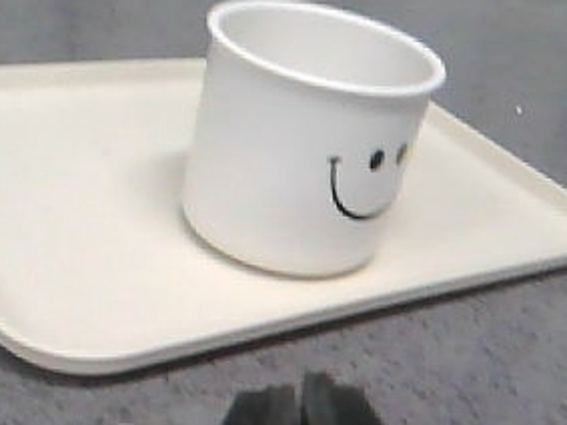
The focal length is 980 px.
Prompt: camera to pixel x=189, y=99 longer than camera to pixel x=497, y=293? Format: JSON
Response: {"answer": true}

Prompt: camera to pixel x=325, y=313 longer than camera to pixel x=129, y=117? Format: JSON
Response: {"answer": false}

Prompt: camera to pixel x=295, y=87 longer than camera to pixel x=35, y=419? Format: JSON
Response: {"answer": true}

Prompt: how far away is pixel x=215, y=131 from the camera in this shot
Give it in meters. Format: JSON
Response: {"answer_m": 0.359}

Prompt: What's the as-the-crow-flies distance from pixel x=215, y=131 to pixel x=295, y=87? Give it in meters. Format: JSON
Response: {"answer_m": 0.039}

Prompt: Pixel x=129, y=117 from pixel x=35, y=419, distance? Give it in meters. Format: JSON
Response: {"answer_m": 0.219}

